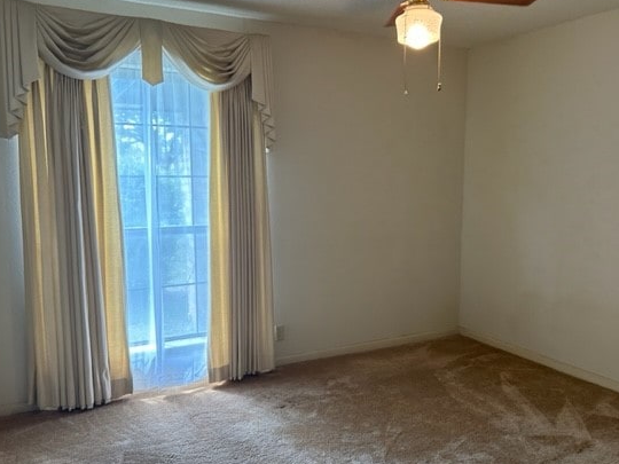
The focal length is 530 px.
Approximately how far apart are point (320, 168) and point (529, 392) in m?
2.12

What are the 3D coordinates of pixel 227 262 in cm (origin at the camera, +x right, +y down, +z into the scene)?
(-55, 21, 360)

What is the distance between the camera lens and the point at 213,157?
3541mm

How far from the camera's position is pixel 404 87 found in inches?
168

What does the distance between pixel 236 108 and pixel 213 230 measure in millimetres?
827

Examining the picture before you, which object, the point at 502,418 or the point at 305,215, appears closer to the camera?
the point at 502,418

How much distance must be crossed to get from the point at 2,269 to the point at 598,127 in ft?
12.7

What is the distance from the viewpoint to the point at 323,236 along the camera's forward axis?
13.3ft

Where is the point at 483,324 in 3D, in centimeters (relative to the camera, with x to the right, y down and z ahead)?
(149, 80, 455)

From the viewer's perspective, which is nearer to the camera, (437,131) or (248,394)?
(248,394)

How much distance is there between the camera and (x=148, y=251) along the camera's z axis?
3460 millimetres

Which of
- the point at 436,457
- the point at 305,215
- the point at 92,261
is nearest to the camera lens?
the point at 436,457

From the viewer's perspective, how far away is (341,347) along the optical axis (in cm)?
422

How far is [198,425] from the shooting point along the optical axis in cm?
306

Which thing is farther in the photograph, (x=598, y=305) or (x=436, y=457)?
(x=598, y=305)

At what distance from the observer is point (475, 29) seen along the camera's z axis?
3890mm

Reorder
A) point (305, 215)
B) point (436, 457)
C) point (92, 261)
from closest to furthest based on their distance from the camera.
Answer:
point (436, 457), point (92, 261), point (305, 215)

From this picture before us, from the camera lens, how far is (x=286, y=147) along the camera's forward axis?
3850 mm

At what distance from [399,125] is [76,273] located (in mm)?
2629

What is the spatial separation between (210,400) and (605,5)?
11.5 feet

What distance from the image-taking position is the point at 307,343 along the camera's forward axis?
4079mm

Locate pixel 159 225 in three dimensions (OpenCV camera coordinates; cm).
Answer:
(-97, -4, 347)

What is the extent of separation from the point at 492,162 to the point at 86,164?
307cm
